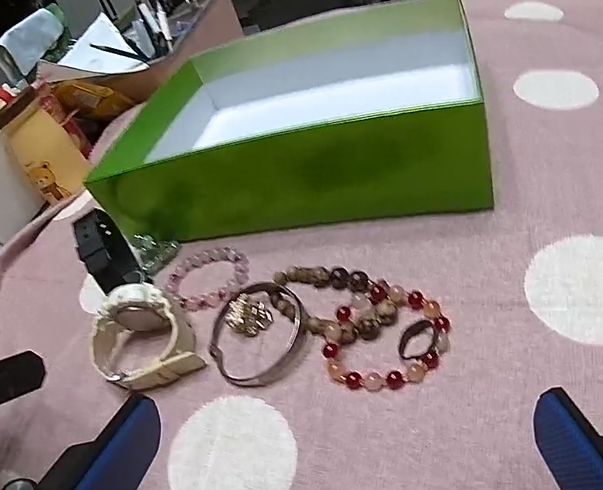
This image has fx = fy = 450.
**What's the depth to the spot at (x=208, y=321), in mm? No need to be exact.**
about 267 millimeters

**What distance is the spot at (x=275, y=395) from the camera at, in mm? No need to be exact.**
about 214 millimeters

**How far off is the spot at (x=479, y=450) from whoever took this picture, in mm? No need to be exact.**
about 159 millimeters

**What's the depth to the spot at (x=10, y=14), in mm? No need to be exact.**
about 2941 millimeters

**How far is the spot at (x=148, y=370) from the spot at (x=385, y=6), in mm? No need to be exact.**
about 340 millimeters

